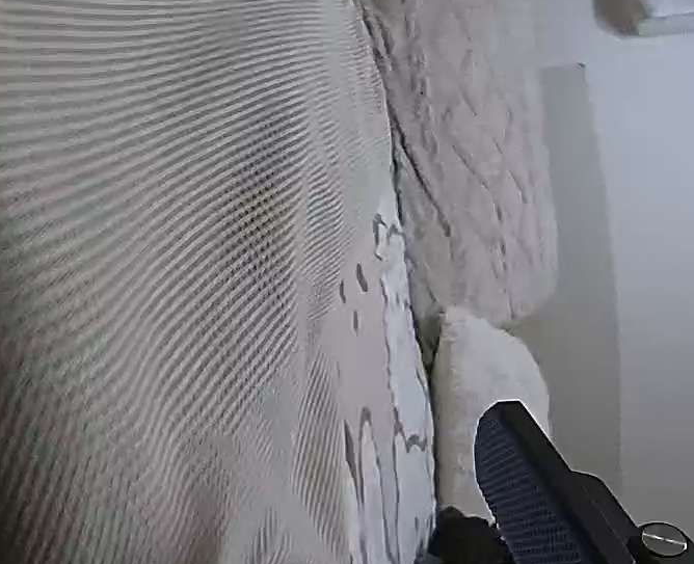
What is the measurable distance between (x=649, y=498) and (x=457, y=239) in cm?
100.8

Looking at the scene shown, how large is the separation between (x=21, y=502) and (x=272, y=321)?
75 mm

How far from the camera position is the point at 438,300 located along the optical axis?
935 millimetres

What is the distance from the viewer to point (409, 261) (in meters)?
0.921

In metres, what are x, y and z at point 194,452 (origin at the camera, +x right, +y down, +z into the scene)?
(-0.025, 0.029, 0.103)

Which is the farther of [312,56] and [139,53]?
[312,56]

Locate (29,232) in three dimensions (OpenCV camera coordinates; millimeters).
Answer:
(-39, -6, 73)

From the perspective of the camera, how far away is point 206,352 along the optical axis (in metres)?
0.112

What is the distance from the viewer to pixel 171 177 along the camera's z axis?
11.0cm

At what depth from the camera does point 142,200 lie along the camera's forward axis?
3.95 inches

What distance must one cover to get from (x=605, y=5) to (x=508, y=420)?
1.395 meters

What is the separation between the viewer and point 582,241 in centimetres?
134.9

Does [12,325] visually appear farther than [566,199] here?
No

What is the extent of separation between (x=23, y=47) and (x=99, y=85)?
0.018m

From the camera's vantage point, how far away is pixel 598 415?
55.97 inches

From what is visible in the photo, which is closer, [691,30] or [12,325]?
[12,325]

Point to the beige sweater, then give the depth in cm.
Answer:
[89,164], 8.8 cm

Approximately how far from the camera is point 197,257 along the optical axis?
11.4 centimetres
